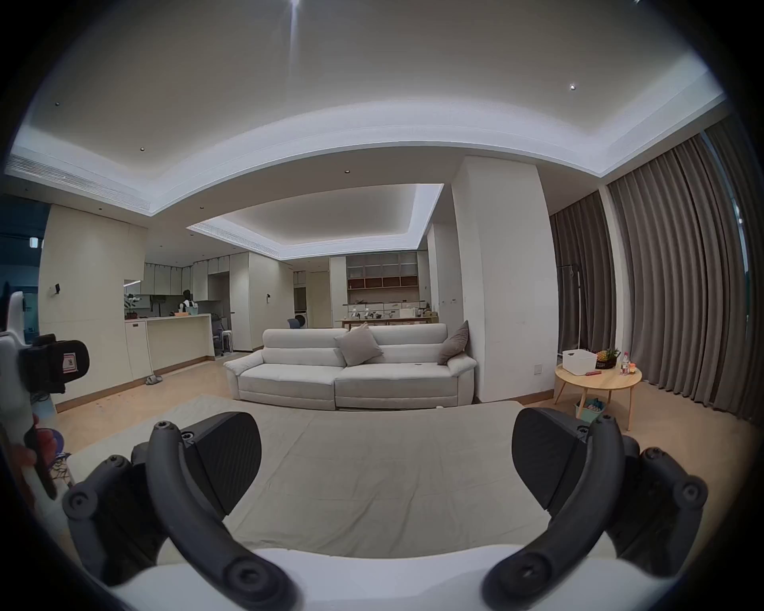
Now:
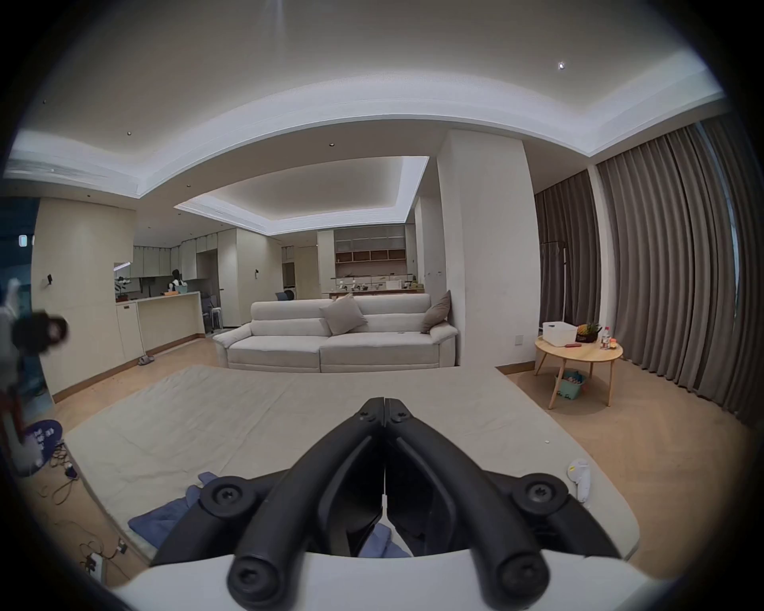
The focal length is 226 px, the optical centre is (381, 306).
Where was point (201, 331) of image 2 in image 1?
[210, 353]
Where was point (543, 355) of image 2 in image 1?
[562, 384]
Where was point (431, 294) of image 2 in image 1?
[448, 324]
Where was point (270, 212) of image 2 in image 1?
[283, 237]
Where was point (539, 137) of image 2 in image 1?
[552, 160]
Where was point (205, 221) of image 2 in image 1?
[218, 243]
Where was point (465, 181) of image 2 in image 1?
[483, 209]
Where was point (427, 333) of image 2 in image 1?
[445, 365]
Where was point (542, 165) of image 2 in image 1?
[555, 188]
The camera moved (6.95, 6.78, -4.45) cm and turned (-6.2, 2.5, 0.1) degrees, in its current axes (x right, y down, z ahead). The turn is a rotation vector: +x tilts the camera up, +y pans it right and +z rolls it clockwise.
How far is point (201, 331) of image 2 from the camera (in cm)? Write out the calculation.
Same point in image 1: (210, 353)
Lens distortion: too large to triangulate
Depth ≈ 373.6 cm
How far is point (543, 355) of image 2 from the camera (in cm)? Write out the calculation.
Same point in image 1: (562, 384)
Lens distortion: too large to triangulate
Depth ≈ 173.4 cm
